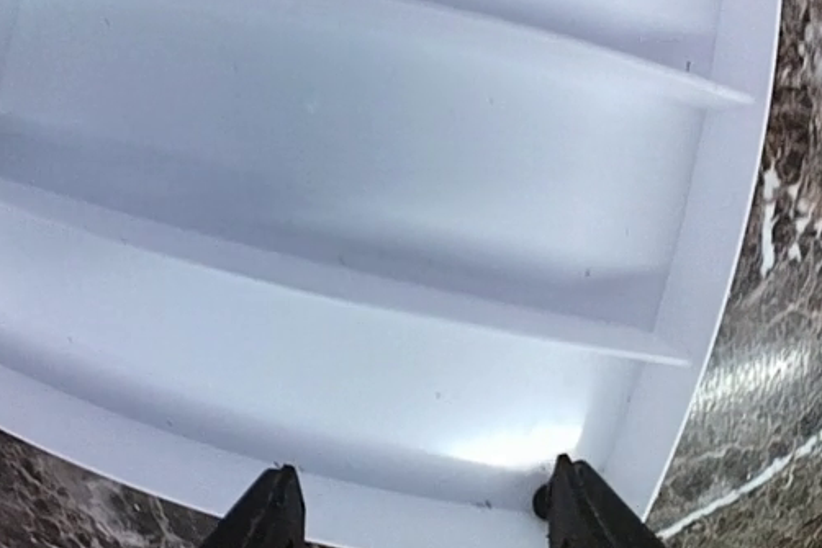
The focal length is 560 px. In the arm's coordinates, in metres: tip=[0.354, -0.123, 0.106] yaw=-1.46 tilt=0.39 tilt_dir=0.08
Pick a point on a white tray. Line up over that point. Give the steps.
White tray: at (346, 120)
Where the gripper would land: (421, 353)
Offset right in the picture ≈ -0.023 m
Offset up in the picture ≈ 0.076 m
Picture right, in the arm's axes = (cos(yaw), sin(yaw)) = (cos(-1.46), sin(-1.46)) = (0.111, -0.994)
Picture up, in the arm's axes = (-sin(yaw), cos(yaw)) = (0.994, 0.111)
Move = offset right * picture right + offset up * picture up = -0.023 * (0.111, -0.994) + 0.076 * (0.994, 0.111) = (0.073, 0.031) m
Target = tip + move = (0.354, -0.123) + (0.073, 0.031) = (0.427, -0.092) m
Distance to move = sqrt(0.073^2 + 0.031^2) = 0.079 m
Lined up to begin with (within 0.02 m)? 0.079 >= 0.02, so no
